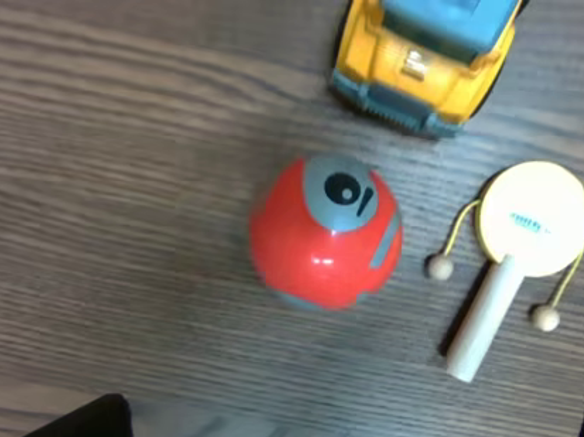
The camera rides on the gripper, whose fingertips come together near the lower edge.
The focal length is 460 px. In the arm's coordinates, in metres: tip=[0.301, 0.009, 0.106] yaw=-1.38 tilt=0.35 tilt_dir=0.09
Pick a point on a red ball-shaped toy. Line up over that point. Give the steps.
Red ball-shaped toy: at (325, 228)
Going straight down, the gripper lands at: (347, 302)
Gap right in the picture ≈ -0.007 m
Gap up in the picture ≈ 0.036 m
Picture right, in the arm's axes = (cos(yaw), sin(yaw)) = (cos(-1.38), sin(-1.38)) = (0.190, -0.982)
Picture up, in the arm's axes = (-sin(yaw), cos(yaw)) = (0.982, 0.190)
Move = gap right × picture right + gap up × picture up = -0.007 × (0.190, -0.982) + 0.036 × (0.982, 0.190) = (0.034, 0.014) m
New position = tip + move = (0.301, 0.009) + (0.034, 0.014) = (0.335, 0.023) m
Length of the move = √(0.034² + 0.014²) = 0.037 m
Lined up before moving (within 0.02 m)? 0.037 ≥ 0.02, so no
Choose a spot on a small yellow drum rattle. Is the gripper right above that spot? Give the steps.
Small yellow drum rattle: at (533, 207)
Going straight down, the gripper lands at: (347, 302)
Gap right in the picture ≈ 0.081 m
Gap up in the picture ≈ 0.044 m
Picture right, in the arm's axes = (cos(yaw), sin(yaw)) = (cos(-1.38), sin(-1.38)) = (0.190, -0.982)
Picture up, in the arm's axes = (-sin(yaw), cos(yaw)) = (0.982, 0.190)
Move = gap right × picture right + gap up × picture up = 0.081 × (0.190, -0.982) + 0.044 × (0.982, 0.190) = (0.059, -0.071) m
New position = tip + move = (0.301, 0.009) + (0.059, -0.071) = (0.360, -0.062) m
Length of the move = √(0.059² + (-0.071)²) = 0.092 m
Lined up (within 0.02 m)? 0.092 ≥ 0.02, so no
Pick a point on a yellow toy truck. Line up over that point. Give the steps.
Yellow toy truck: at (423, 48)
Going straight down, the gripper lands at: (347, 302)
Gap right in the picture ≈ 0.025 m
Gap up in the picture ≈ 0.096 m
Picture right, in the arm's axes = (cos(yaw), sin(yaw)) = (cos(-1.38), sin(-1.38)) = (0.190, -0.982)
Picture up, in the arm's axes = (-sin(yaw), cos(yaw)) = (0.982, 0.190)
Move = gap right × picture right + gap up × picture up = 0.025 × (0.190, -0.982) + 0.096 × (0.982, 0.190) = (0.099, -0.006) m
New position = tip + move = (0.301, 0.009) + (0.099, -0.006) = (0.400, 0.003) m
Length of the move = √(0.099² + (-0.006)²) = 0.099 m
Lined up before moving (within 0.02 m)? 0.099 ≥ 0.02, so no
